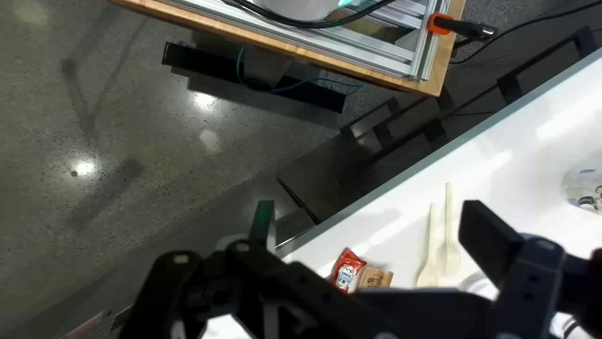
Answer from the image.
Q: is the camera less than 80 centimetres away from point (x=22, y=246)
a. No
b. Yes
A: a.
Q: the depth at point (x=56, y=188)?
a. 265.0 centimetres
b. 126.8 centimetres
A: b.
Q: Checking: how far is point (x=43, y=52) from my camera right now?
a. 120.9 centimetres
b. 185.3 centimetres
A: a.
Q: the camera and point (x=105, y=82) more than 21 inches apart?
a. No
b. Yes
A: b.
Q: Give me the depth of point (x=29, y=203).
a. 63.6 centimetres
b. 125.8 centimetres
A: b.
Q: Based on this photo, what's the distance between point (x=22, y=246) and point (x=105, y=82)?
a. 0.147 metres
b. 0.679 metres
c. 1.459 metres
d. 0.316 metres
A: b.
